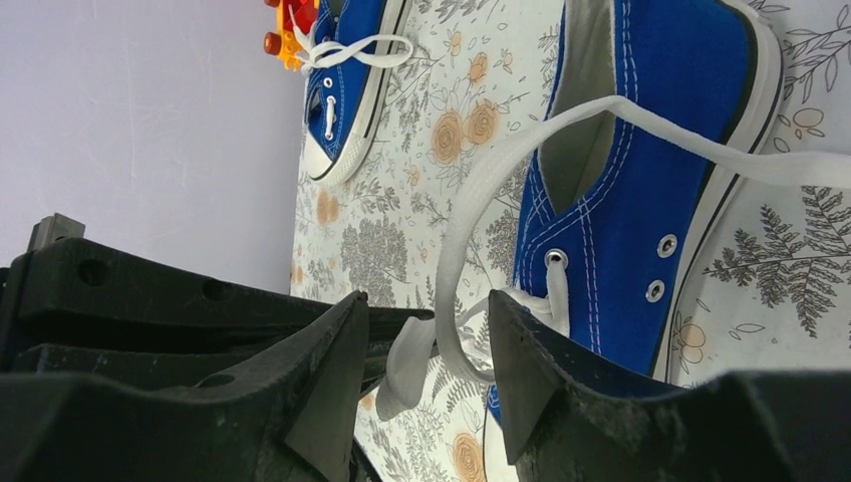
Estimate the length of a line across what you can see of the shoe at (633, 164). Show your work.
Actual size ≈ 15.4 cm
Opposite edges: (438, 347), (772, 35)
Size in pixels = √((772 - 438)² + (347 - 35)²) = 457 px
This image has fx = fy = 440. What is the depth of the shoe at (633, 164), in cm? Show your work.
Distance = focal length · actual size / size in pixels = 440 · 15.4 / 457 = 14.8 cm
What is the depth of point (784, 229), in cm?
15.5
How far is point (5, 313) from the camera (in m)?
0.106
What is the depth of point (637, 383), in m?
0.069
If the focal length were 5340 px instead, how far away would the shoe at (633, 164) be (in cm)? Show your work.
Distance = focal length · actual size / size in pixels = 5340 · 15.4 / 457 = 179.9 cm
